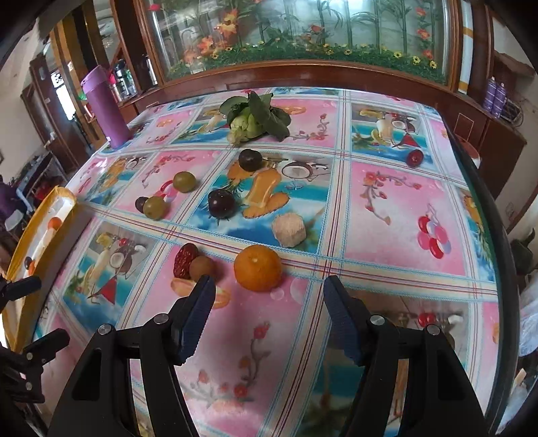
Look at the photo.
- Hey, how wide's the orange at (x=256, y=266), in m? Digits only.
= 0.031
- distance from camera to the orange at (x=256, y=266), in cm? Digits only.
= 12.6
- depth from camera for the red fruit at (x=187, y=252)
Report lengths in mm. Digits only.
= 150
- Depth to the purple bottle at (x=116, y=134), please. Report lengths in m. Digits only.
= 0.363
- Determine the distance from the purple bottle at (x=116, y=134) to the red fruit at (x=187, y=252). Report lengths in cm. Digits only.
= 43.8
